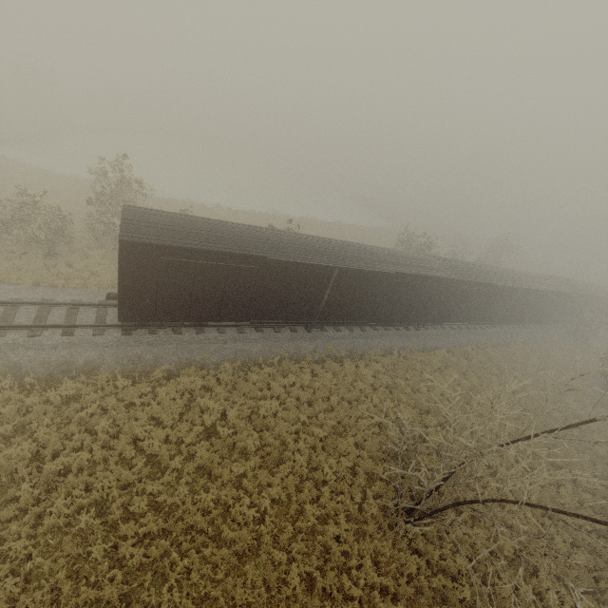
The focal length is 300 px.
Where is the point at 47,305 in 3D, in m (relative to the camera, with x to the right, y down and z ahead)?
(-11.17, 0.06, 13.22)

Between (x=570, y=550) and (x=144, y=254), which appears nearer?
(x=144, y=254)

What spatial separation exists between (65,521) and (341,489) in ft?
27.6

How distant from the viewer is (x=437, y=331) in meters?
23.5

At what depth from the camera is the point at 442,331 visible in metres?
23.7

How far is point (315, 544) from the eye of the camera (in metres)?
9.48

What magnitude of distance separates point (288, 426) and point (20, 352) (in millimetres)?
10448

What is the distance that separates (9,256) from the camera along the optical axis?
15.9 m

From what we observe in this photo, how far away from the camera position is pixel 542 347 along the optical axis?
92.3ft

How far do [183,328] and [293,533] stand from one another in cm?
974

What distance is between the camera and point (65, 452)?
369 inches

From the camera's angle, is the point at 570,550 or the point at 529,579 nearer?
the point at 529,579

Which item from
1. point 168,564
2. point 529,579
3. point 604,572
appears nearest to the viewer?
point 168,564

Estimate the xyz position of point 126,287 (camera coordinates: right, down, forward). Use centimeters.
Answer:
(-678, -64, 1162)

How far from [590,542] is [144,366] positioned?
19980 millimetres

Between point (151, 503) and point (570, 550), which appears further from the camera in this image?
point (570, 550)

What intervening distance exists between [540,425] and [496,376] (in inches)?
150

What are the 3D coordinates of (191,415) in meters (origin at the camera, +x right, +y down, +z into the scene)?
(-4.31, 4.28, 11.65)

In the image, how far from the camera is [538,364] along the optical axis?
24344 mm

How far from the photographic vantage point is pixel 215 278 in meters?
12.9

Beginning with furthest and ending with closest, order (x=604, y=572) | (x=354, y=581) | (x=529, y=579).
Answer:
1. (x=604, y=572)
2. (x=529, y=579)
3. (x=354, y=581)
